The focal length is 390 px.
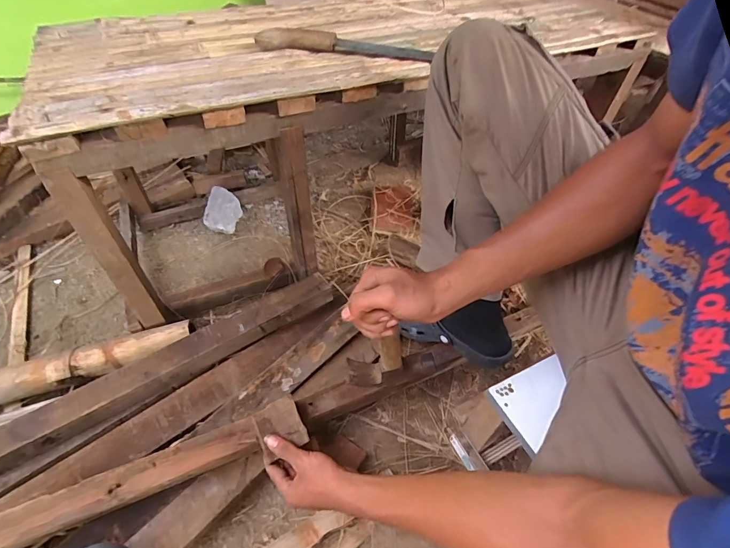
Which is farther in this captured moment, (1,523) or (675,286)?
(1,523)

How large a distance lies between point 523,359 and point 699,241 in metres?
0.523

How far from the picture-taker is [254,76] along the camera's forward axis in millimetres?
567

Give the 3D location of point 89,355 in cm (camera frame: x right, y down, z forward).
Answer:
(-48.2, 14.2, 66.3)

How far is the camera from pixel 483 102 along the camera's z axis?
45.4cm

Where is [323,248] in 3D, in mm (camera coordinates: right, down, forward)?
(-108, -67, 994)

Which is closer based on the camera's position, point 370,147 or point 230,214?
point 230,214

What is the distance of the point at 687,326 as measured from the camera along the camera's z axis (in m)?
0.265

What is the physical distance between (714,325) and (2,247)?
1239 millimetres

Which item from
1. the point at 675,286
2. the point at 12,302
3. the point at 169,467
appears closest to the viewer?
the point at 675,286

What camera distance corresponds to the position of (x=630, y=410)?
14.03 inches

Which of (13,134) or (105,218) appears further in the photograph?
(105,218)

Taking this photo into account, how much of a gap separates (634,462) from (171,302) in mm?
757

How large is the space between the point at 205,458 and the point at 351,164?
3.045ft

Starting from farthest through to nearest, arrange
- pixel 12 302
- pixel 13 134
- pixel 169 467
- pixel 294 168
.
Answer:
pixel 12 302 > pixel 294 168 > pixel 169 467 > pixel 13 134

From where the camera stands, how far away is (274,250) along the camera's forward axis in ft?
3.025

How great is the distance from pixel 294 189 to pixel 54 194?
32.8cm

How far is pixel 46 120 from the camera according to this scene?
0.454m

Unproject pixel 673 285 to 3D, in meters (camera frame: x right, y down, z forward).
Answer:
(0.243, 0.009, 0.312)

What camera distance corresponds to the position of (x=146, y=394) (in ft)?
2.035

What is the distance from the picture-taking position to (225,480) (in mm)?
562

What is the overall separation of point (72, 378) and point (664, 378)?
836mm

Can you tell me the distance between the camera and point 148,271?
89.6 cm
